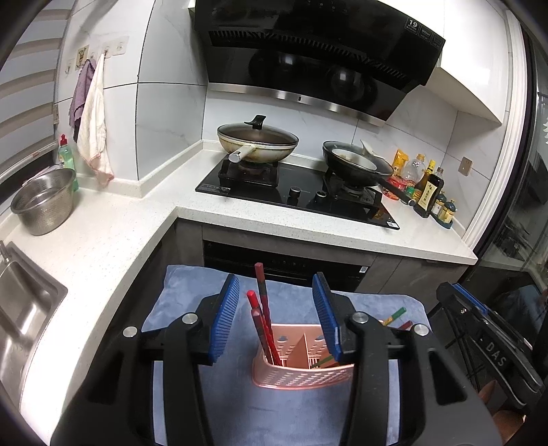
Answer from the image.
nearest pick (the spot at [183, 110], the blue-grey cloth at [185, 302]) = the blue-grey cloth at [185, 302]
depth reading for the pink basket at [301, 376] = 0.226 m
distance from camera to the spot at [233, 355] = 0.323 m
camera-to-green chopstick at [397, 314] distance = 0.216 m
